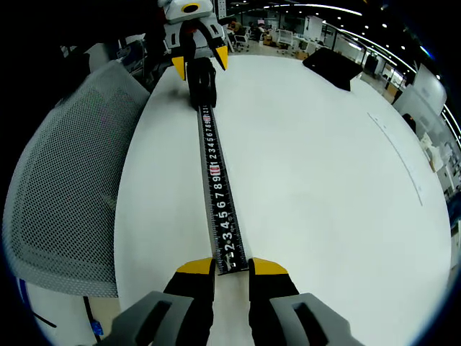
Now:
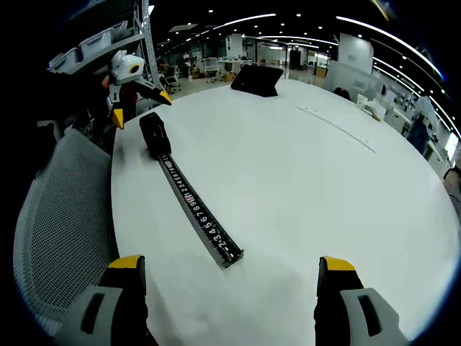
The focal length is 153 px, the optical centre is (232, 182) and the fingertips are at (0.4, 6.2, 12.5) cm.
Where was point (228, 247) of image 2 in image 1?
[235, 254]
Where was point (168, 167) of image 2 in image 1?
[204, 122]
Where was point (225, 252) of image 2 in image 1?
[228, 260]
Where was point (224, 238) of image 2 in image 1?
[235, 240]
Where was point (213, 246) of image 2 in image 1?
[217, 246]
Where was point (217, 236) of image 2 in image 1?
[228, 234]
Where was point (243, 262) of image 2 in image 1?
[244, 279]
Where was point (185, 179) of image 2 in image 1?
[219, 144]
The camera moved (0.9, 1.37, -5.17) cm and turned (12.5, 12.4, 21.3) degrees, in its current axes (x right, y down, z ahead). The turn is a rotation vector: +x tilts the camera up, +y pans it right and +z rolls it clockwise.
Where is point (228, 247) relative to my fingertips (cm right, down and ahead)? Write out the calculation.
In image 1: (235, 254)
Lens distortion: small
Corrected for the turn = (235, 254) rotated by (-12.5, -12.4, -21.3) degrees = (237, 299)
Disparity in y = 299 - 247 = 52 px
Pixels from centre = 299 - 182 = 117 px
Depth = (focal length × move down - pixels from centre × move ahead) / disparity = (153 × 1.37 - 117 × (-5.17)) / 52 = (209.61 - (-604.89)) / 52 = 814.5 / 52 = 15.7 cm
Right of the camera ≈ -0.4 cm
Down from the camera ≈ 7.1 cm
From the fingertips = (right, down, depth) - fingertips = (-0.4, 7.1, 15.7) - (0.4, 6.2, 12.5) = (-0.8, 0.9, 3.2) cm
Between the fingers? no
